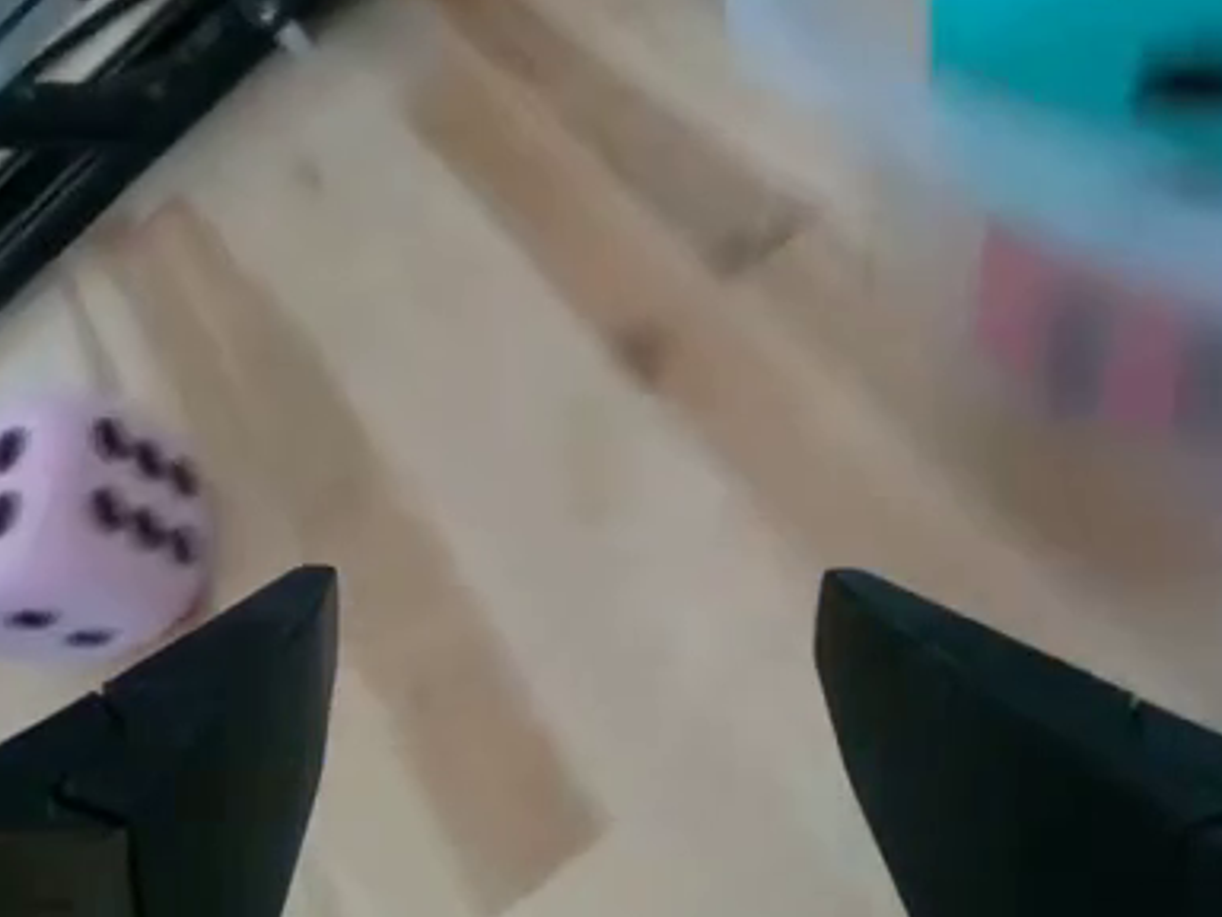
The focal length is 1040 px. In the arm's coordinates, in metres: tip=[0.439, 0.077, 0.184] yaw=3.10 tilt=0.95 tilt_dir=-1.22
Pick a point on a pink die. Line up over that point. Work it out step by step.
Pink die: at (58, 520)
Where the gripper would land: (891, 824)
Error right in the image ≈ -0.233 m
Error up in the image ≈ 0.099 m
Image right, in the arm's axes = (cos(yaw), sin(yaw)) = (cos(3.10), sin(3.10)) = (-0.999, 0.042)
Image up, in the arm's axes = (-sin(yaw), cos(yaw)) = (-0.042, -0.999)
Move = error right × image right + error up × image up = -0.233 × (-0.999, 0.042) + 0.099 × (-0.042, -0.999) = (0.229, -0.109) m
New position = tip + move = (0.439, 0.077) + (0.229, -0.109) = (0.668, -0.032) m
Distance to move = √(0.229² + (-0.109)²) = 0.254 m
Lined up to begin with (within 0.02 m)? 0.254 ≥ 0.02, so no
